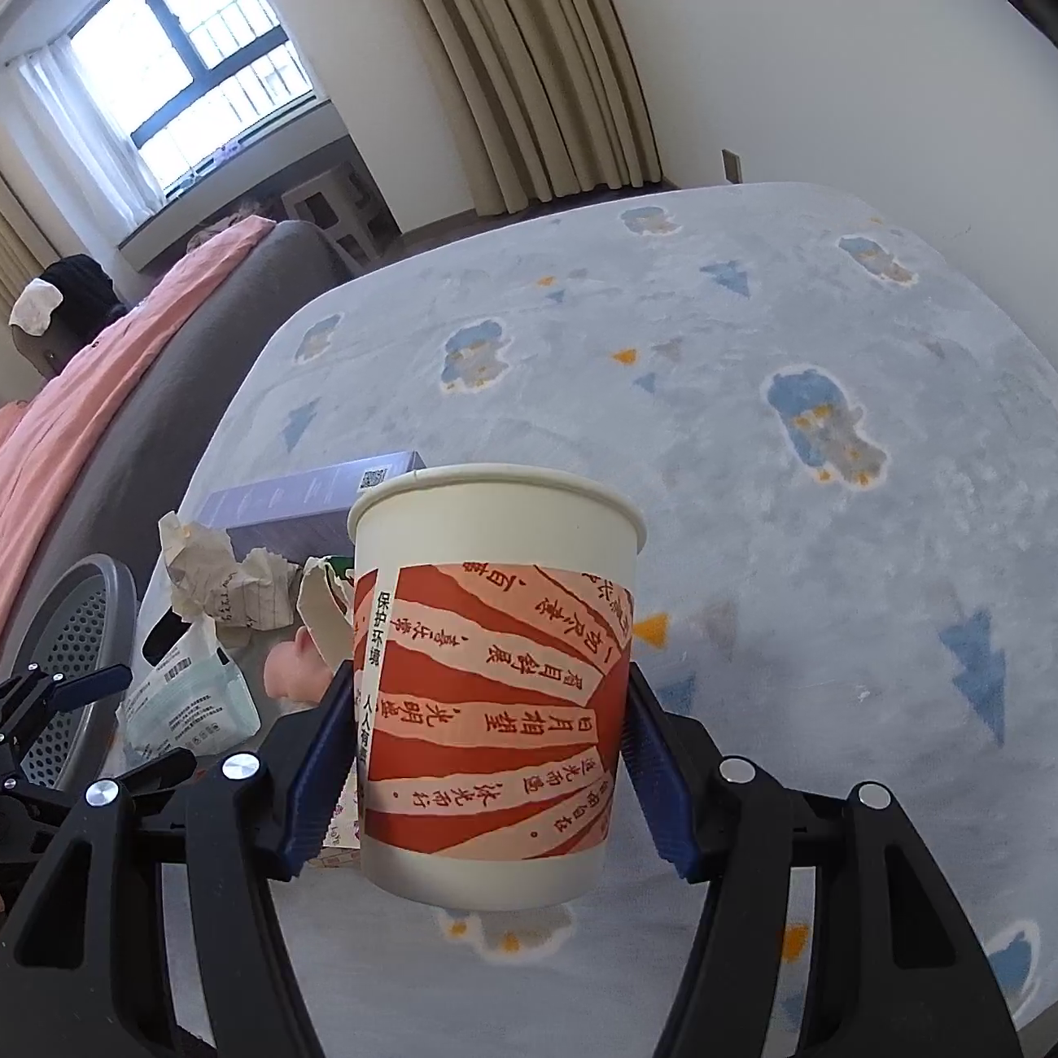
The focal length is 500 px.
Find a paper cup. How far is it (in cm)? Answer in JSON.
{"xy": [491, 574], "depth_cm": 8.7}
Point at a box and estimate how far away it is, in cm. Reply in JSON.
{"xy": [296, 516], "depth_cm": 23.0}
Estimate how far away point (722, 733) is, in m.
0.15
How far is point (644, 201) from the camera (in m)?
0.41
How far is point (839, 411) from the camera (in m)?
0.20
